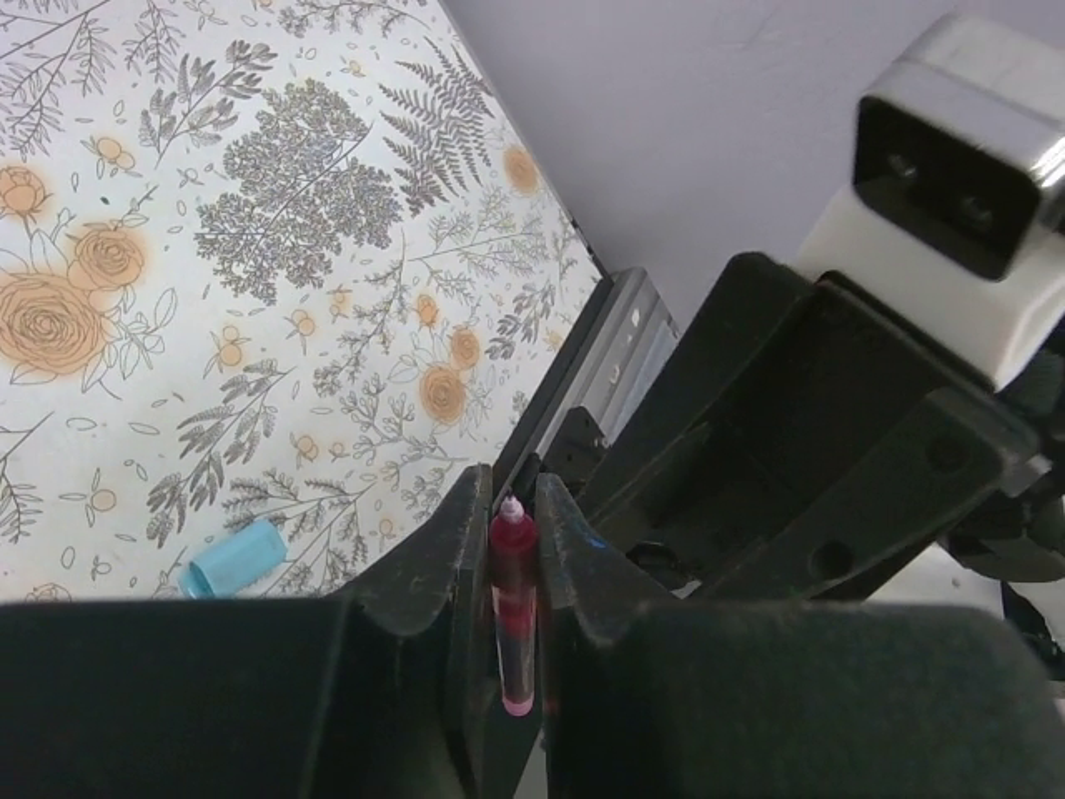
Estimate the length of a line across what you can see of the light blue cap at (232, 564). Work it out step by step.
Real size: about 2.3 cm
Edge pixels: (220, 543), (245, 587)
Size in the image = sqrt((245 - 220)^2 + (587 - 543)^2) = 51 px
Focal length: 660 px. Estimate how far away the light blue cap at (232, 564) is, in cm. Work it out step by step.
Distance = focal length * real size / size in the image = 660 * 2.3 / 51 = 29.8 cm
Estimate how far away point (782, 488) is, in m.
0.178
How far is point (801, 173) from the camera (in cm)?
51.6
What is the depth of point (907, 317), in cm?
15.7
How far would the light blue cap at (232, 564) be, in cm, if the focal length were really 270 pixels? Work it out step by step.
Distance = focal length * real size / size in the image = 270 * 2.3 / 51 = 12.2 cm
